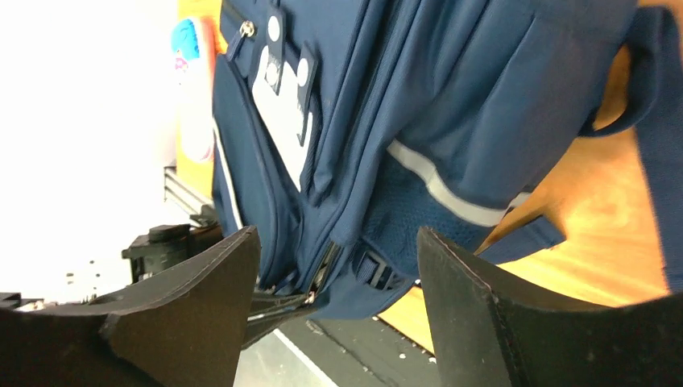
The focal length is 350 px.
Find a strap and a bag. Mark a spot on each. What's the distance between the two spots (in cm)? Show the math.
Strap: at (536, 235), depth ≈ 23.8 cm
Bag: at (404, 109), depth ≈ 16.2 cm
Gap in the image plane ≈ 12.7 cm
Depth gap = 23.8 − 16.2 = 7.6 cm
Straight-line distance = √(gap in the image plane² + depth gap²) = √(12.7² + 7.6²) = 14.8 cm
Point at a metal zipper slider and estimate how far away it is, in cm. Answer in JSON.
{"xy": [247, 30], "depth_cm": 28.1}
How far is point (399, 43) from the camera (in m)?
0.152
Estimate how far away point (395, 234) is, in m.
0.224
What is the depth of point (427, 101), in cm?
16.2
